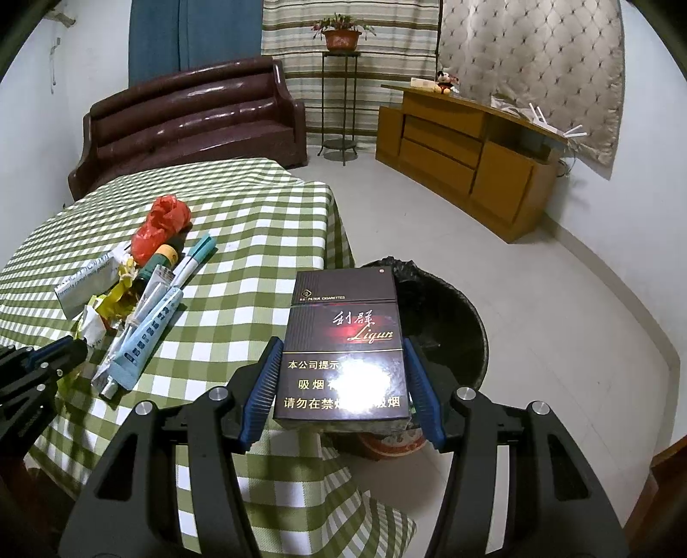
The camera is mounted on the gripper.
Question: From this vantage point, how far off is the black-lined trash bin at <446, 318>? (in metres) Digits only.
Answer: 0.36

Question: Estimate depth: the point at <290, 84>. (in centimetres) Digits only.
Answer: 186

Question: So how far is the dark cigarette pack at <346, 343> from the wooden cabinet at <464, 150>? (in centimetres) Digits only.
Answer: 157

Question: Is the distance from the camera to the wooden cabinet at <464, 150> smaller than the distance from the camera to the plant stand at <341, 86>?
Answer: yes

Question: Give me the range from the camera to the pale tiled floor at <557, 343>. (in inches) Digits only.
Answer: 32

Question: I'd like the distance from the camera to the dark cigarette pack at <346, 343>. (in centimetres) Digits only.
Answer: 11

